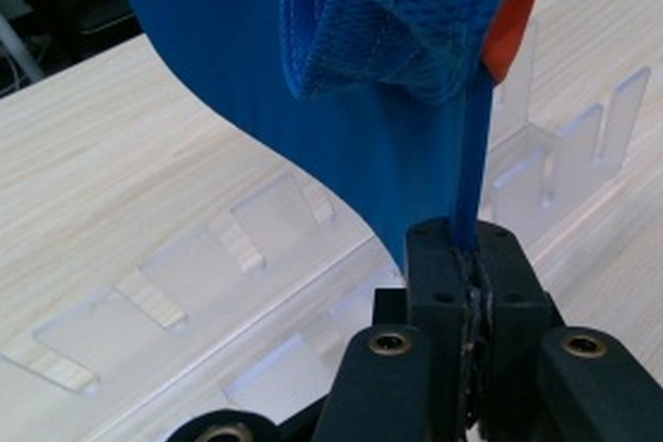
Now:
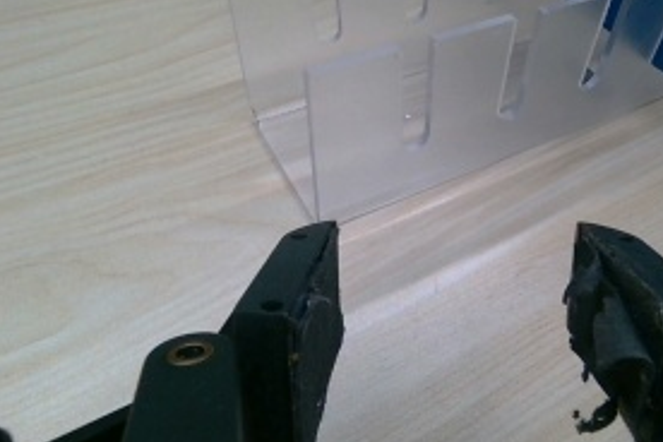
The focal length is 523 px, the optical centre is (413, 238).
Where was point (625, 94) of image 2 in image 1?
hidden
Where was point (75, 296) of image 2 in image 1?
out of view
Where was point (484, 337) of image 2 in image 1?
out of view
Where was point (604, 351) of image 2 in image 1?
on the gripper
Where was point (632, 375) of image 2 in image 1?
on the gripper
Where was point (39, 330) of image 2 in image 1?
out of view
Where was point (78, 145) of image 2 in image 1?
out of view
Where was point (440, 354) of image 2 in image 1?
out of view
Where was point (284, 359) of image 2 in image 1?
on the gripper
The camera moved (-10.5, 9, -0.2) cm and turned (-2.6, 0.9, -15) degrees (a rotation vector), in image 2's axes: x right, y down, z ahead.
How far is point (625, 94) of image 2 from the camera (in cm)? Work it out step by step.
In image 1: hidden, so can't triangulate
Depth by eye ≈ 22.0 cm
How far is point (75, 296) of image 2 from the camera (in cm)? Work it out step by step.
In image 1: out of view, so can't triangulate
Depth by eye ≈ 16.0 cm
